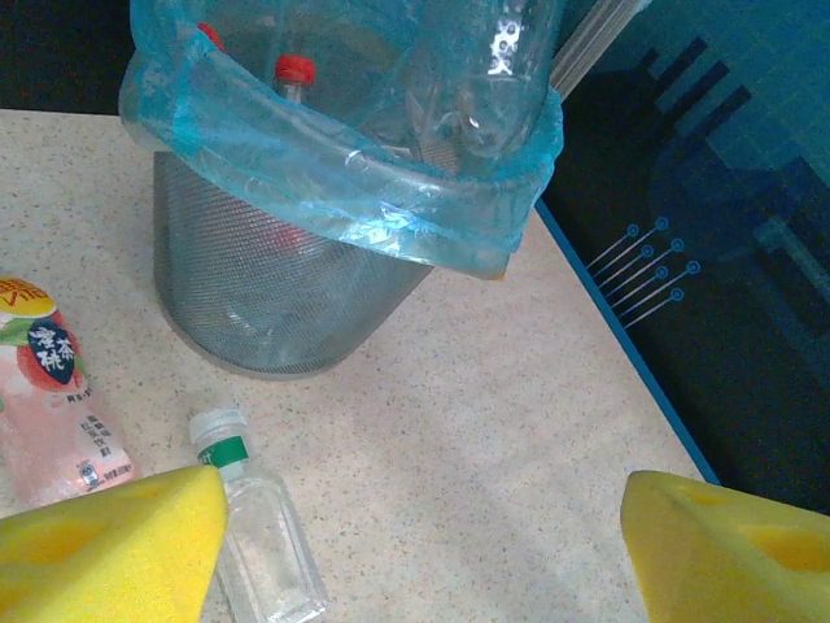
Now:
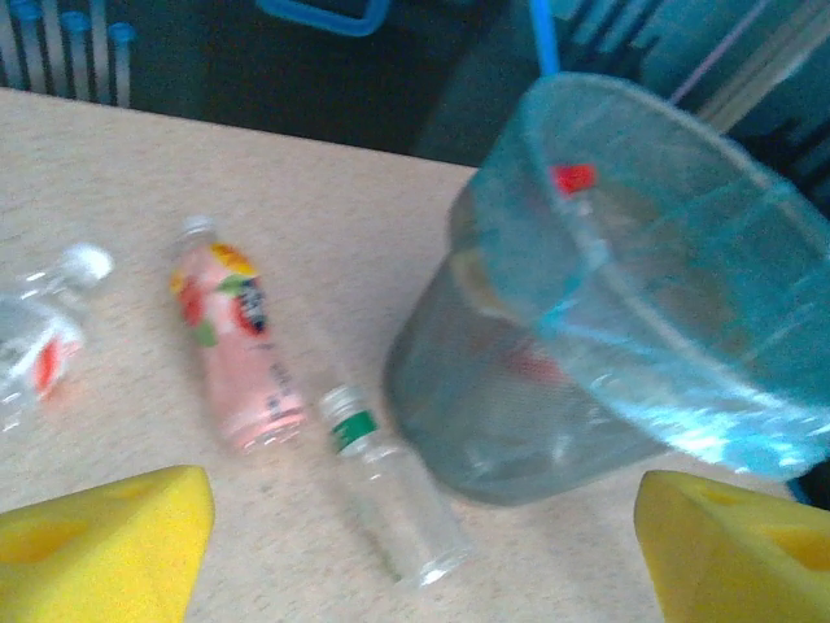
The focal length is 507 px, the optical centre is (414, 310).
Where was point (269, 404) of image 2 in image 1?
[82, 471]
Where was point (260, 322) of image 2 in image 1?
[64, 370]
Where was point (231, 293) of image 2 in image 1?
[16, 342]
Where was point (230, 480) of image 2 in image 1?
hidden
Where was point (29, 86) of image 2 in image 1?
out of view
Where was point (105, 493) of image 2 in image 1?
on the gripper
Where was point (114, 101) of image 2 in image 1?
out of view
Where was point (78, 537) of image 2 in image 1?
on the gripper
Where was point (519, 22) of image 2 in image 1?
out of view
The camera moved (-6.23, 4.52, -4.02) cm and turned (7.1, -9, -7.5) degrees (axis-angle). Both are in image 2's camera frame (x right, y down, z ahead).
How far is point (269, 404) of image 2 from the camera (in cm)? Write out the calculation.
Same point in image 1: (82, 471)
Lens distortion: small
Without the rotation = (82, 471) rotated by (-7.1, 9, 7.5) degrees = (155, 487)
Parallax in x = 155 − 269 = -114 px
Pixels from centre = 155 − 414 = -259 px
Depth = (focal length × move right − pixels from centre × move ahead) ÷ parallax = (507 × (-6.23) − (-259) × (-4.02)) ÷ (-114) = (-3158.61 − 1041.18) ÷ (-114) = -4199.79 ÷ (-114) = 36.8 cm
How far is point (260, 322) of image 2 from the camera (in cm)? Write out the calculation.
Same point in image 1: (64, 370)
Lens distortion: small
Without the rotation = (64, 370) rotated by (-7.1, 9, 7.5) degrees = (158, 388)
Parallax in x = 158 − 260 = -102 px
Pixels from centre = 158 − 414 = -256 px
Depth = (focal length × move right − pixels from centre × move ahead) ÷ parallax = (507 × (-6.23) − (-256) × (-4.02)) ÷ (-102) = (-3158.61 − 1029.12) ÷ (-102) = -4187.73 ÷ (-102) = 41.1 cm
